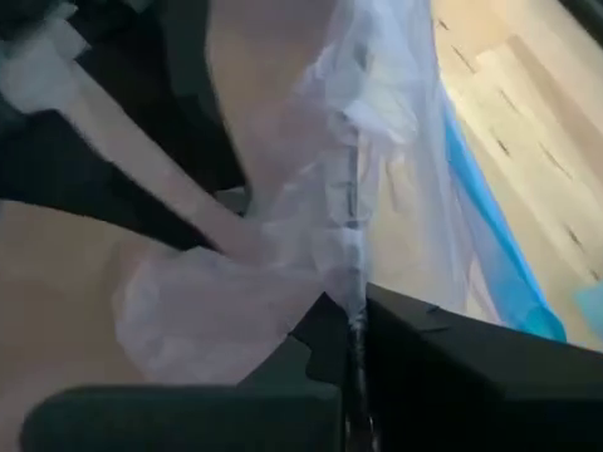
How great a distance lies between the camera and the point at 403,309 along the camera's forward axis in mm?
77

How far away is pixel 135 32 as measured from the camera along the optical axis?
106mm

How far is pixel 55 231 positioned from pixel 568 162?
40.7cm

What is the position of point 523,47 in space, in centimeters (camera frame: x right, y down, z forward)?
(20.4, -16.5, 36.8)

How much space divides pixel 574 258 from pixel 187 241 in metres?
0.311

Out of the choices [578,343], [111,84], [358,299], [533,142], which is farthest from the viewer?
[533,142]

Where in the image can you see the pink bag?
(279, 289)

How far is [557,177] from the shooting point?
1.088 feet

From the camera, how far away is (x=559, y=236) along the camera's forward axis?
31.9cm

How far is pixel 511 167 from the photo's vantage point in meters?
0.339

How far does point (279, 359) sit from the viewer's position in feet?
0.215

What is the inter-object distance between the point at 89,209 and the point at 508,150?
0.338 metres

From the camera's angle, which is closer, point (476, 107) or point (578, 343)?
point (578, 343)

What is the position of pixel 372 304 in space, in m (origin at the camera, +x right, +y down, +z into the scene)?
(0.015, 0.016, 0.084)

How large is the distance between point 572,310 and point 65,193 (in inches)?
13.40

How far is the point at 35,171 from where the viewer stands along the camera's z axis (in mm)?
91

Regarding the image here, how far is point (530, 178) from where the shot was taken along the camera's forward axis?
33.4cm

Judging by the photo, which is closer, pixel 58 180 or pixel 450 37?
pixel 58 180
